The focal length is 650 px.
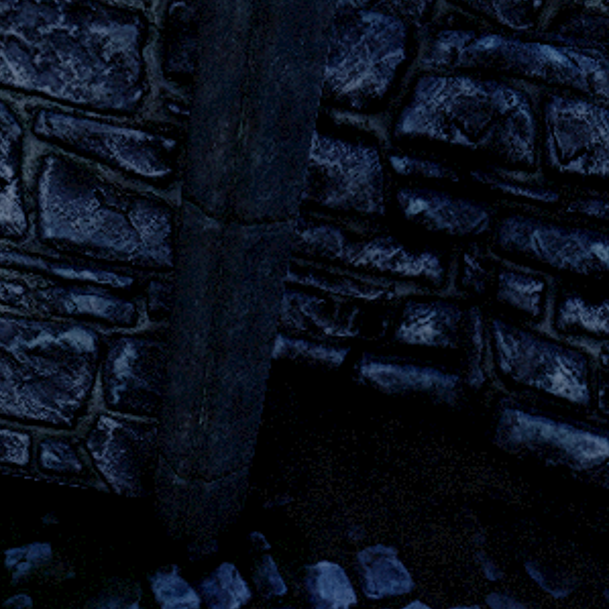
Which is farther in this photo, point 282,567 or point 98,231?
point 282,567

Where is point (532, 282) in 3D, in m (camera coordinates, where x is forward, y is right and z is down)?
(4.29, 1.57, -0.15)

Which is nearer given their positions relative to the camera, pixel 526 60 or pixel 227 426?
pixel 227 426

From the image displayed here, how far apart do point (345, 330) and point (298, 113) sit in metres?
2.66

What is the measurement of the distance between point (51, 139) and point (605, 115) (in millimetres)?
3216

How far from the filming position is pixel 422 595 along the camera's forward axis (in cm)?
344

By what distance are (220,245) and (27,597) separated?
1.88 meters

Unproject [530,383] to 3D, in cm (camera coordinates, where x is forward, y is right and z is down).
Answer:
(440, 159, 55)

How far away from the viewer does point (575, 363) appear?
4.25 m

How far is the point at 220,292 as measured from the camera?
109 inches

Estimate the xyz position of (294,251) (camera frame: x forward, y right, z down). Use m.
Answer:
(4.87, -0.05, -0.39)

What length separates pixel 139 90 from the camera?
2670mm

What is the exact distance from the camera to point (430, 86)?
173 inches

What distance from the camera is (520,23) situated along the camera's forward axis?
449 centimetres

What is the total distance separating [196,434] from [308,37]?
182 centimetres

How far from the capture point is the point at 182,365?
9.90 ft

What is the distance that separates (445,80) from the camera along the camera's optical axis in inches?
172

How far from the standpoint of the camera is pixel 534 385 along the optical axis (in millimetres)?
4384

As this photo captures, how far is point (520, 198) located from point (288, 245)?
216 cm

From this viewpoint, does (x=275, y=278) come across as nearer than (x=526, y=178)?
Yes

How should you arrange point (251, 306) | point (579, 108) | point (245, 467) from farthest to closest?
point (579, 108) → point (245, 467) → point (251, 306)

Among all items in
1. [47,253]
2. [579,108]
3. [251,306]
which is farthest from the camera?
[579,108]

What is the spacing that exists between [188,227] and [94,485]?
1678 mm
